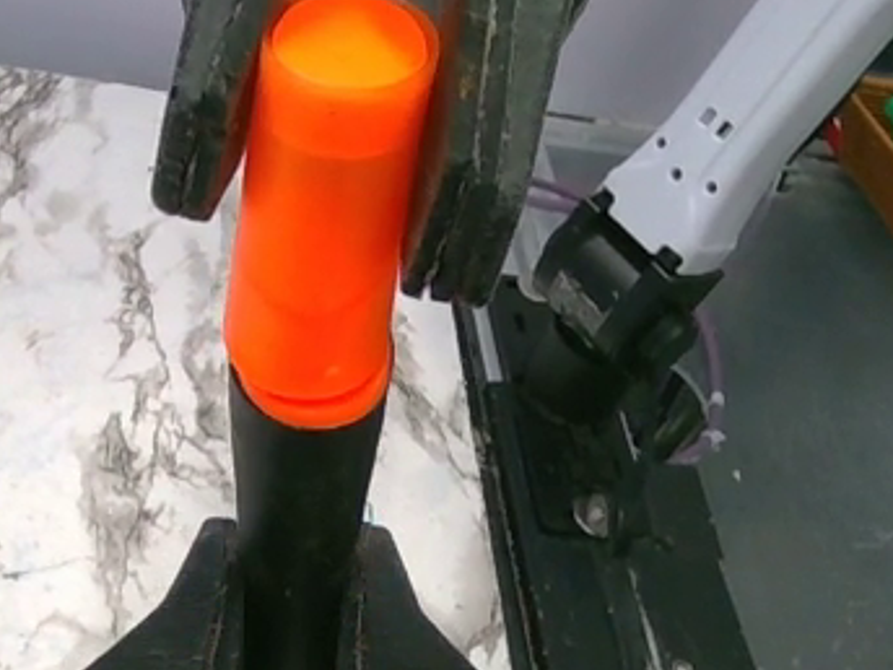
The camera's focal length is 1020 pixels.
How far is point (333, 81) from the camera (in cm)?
7.9
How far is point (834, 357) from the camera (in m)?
0.732
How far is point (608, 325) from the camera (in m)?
0.528
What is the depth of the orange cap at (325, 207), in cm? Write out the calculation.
Real size ≈ 1.4 cm
Endpoints: (242, 195), (404, 219)
Size in the image = √((404 - 242)² + (219 - 195)²) = 164 px
Depth = focal length × real size / size in the image = 1020 × 1.4 / 164 = 8.7 cm
